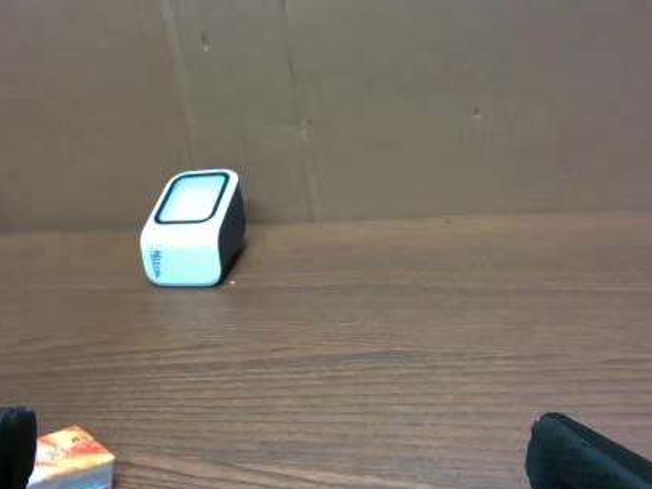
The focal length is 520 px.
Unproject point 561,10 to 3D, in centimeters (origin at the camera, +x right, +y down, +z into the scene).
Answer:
(22.3, -22.3, 51.1)

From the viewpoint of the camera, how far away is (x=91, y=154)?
2.218ft

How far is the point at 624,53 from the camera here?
518mm

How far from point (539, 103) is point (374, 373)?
34.3cm

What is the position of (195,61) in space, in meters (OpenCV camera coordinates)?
(-0.153, -0.214, 0.595)

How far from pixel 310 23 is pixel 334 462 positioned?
17.34 inches

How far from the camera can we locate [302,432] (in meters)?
0.341

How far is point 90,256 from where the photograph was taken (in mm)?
644

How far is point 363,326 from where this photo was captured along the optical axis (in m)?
0.441

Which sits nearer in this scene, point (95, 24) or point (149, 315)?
point (149, 315)

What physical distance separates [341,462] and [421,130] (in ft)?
1.263

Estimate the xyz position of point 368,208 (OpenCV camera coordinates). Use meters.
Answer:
(0.050, -0.044, 0.637)

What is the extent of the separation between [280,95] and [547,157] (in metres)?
0.299

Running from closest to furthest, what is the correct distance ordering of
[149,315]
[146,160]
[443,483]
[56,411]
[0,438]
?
[0,438]
[443,483]
[56,411]
[149,315]
[146,160]

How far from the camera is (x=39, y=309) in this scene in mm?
530

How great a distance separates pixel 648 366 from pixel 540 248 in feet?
0.599

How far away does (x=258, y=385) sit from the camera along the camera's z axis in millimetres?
386

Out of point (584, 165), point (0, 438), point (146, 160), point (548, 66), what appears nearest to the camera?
point (0, 438)

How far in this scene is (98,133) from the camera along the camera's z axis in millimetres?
660

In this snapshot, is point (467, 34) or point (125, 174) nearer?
point (467, 34)

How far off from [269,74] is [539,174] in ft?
1.044

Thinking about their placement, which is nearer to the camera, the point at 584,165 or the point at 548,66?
the point at 548,66

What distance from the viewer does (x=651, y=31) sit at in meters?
0.506
